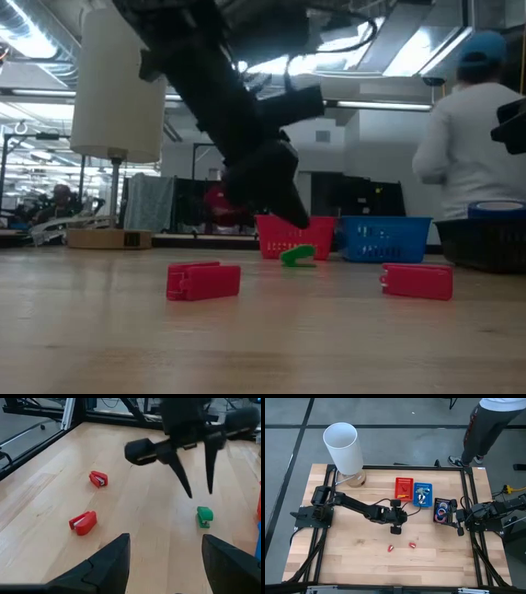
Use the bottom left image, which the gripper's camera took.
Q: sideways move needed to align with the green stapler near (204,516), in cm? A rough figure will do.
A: right by 8
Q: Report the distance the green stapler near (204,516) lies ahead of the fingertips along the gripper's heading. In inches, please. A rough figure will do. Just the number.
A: 8
